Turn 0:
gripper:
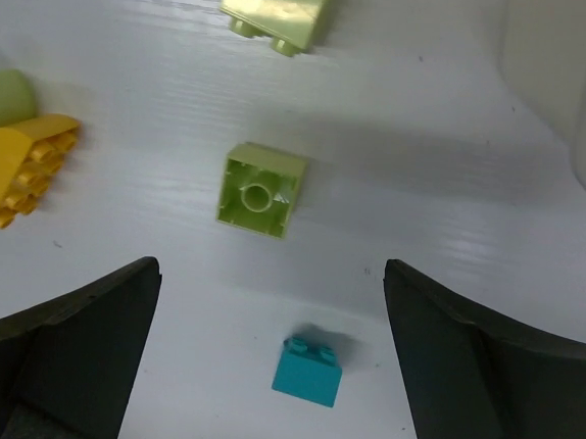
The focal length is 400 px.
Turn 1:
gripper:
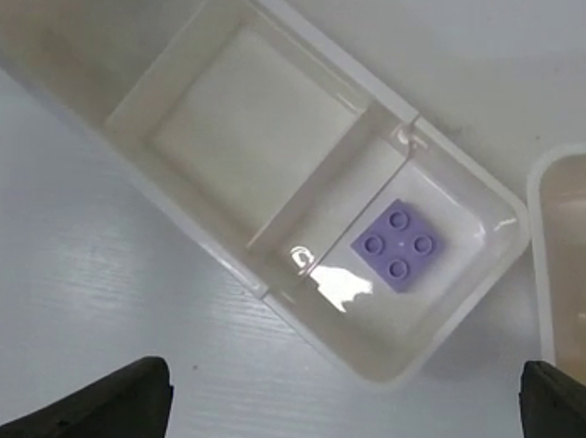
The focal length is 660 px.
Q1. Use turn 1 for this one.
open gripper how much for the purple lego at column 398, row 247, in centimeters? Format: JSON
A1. {"result_cm": 3.4}

